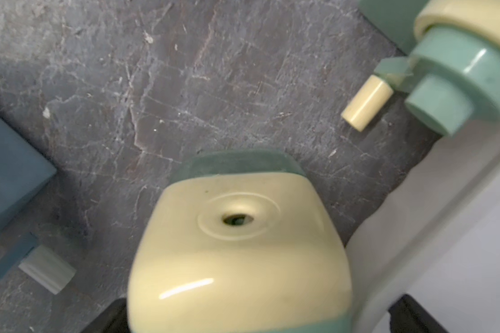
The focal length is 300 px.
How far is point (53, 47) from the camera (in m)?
0.121
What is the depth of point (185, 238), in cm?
7.9
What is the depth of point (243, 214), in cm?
9.0
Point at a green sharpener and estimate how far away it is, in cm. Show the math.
Position in the image: (236, 258)
Endpoints: (127, 289), (351, 289)
Size in the image = 351 - 127 = 224 px
Actual size ≈ 5.6 cm
Depth = focal length * actual size / size in the image = 300 * 5.6 / 224 = 7.5 cm
